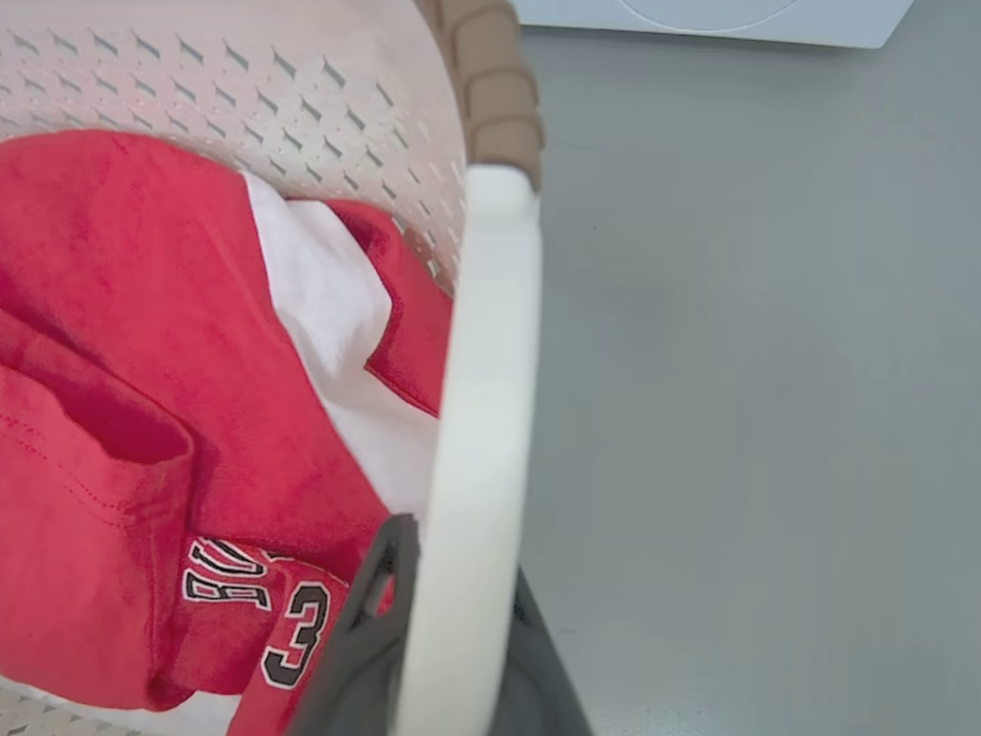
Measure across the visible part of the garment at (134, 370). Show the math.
Actual size ≈ 15.7 cm
Opposite edges: (8, 675), (219, 167)
Size in pixels = √((219 - 8)² + (675 - 167)²) = 550 px
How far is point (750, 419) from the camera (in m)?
0.214
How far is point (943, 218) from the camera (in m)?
0.205
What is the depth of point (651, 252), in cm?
22.4
